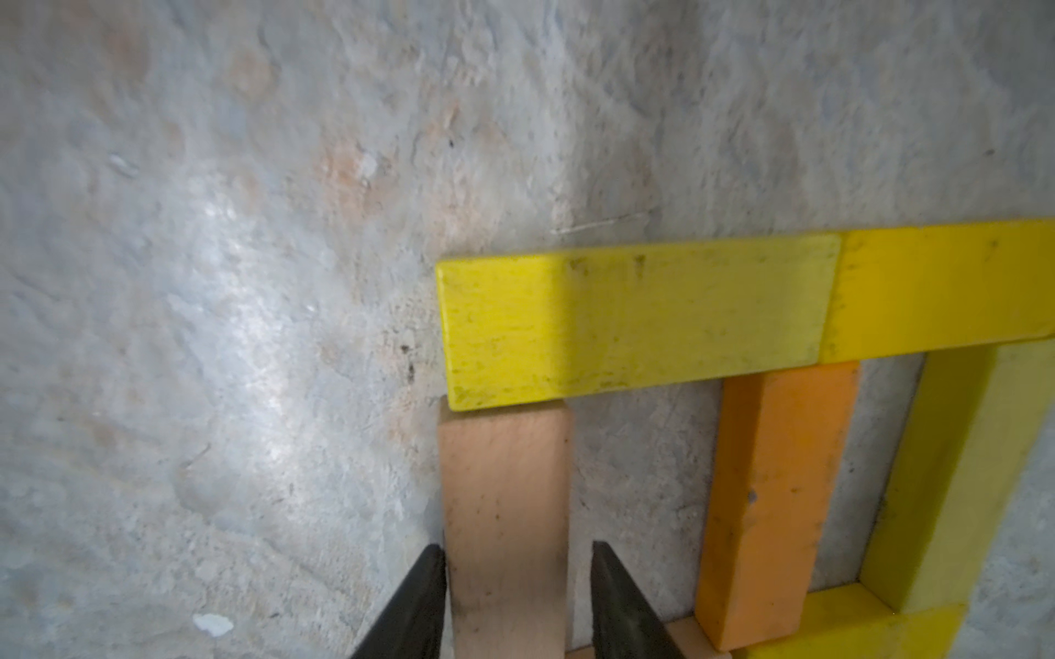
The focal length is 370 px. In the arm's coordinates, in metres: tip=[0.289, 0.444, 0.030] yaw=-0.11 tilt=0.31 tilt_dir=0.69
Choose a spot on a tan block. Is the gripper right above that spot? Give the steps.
Tan block: pixel (505, 484)
Going straight down, the gripper lands at: (513, 560)
Offset right in the image ~ -0.004 m
Offset up in the image ~ 0.027 m
Image right, in the arm's axes = (cos(yaw), sin(yaw)) = (cos(-0.11), sin(-0.11)) = (0.994, -0.110)
Image up, in the arm's axes = (-sin(yaw), cos(yaw)) = (0.110, 0.994)
Move = offset right * image right + offset up * image up = -0.004 * (0.994, -0.110) + 0.027 * (0.110, 0.994) = (-0.001, 0.027) m
Goal = tip + move = (0.289, 0.444) + (-0.001, 0.027) = (0.288, 0.471) m
Distance to move = sqrt((-0.001)**2 + 0.027**2) = 0.027 m
Lined up (within 0.02 m)? 0.027 >= 0.02, so no
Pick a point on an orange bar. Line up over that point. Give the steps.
Orange bar: pixel (777, 502)
Going straight down, the gripper lands at: (513, 560)
Offset right in the image ~ 0.075 m
Offset up in the image ~ 0.008 m
Image right, in the arm's axes = (cos(yaw), sin(yaw)) = (cos(-0.11), sin(-0.11)) = (0.994, -0.110)
Image up, in the arm's axes = (-sin(yaw), cos(yaw)) = (0.110, 0.994)
Move = offset right * image right + offset up * image up = 0.075 * (0.994, -0.110) + 0.008 * (0.110, 0.994) = (0.075, 0.000) m
Goal = tip + move = (0.289, 0.444) + (0.075, 0.000) = (0.364, 0.444) m
Distance to move = sqrt(0.075**2 + 0.000**2) = 0.075 m
Lined up to begin with (within 0.02 m)? 0.075 >= 0.02, so no
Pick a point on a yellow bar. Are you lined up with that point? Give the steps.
Yellow bar: pixel (628, 319)
Going straight down, the gripper lands at: (513, 560)
Offset right in the image ~ 0.024 m
Offset up in the image ~ 0.058 m
Image right, in the arm's axes = (cos(yaw), sin(yaw)) = (cos(-0.11), sin(-0.11)) = (0.994, -0.110)
Image up, in the arm's axes = (-sin(yaw), cos(yaw)) = (0.110, 0.994)
Move = offset right * image right + offset up * image up = 0.024 * (0.994, -0.110) + 0.058 * (0.110, 0.994) = (0.030, 0.055) m
Goal = tip + move = (0.289, 0.444) + (0.030, 0.055) = (0.319, 0.499) m
Distance to move = sqrt(0.030**2 + 0.055**2) = 0.063 m
Lined up (within 0.02 m)? 0.063 >= 0.02, so no
